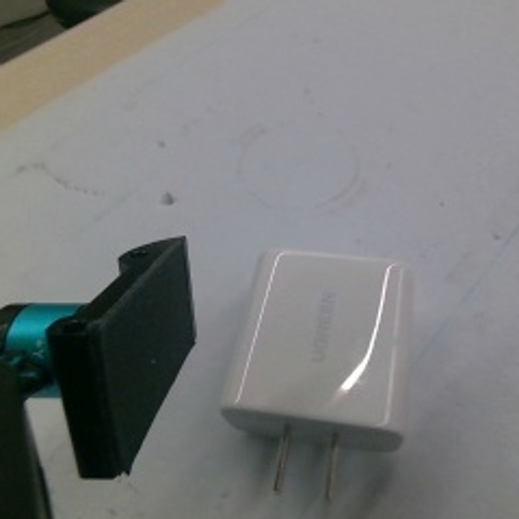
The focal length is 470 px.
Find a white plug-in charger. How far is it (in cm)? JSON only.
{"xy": [318, 366], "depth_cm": 11.9}
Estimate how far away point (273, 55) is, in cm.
23.8
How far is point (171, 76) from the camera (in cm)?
23.0
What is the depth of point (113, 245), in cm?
17.5
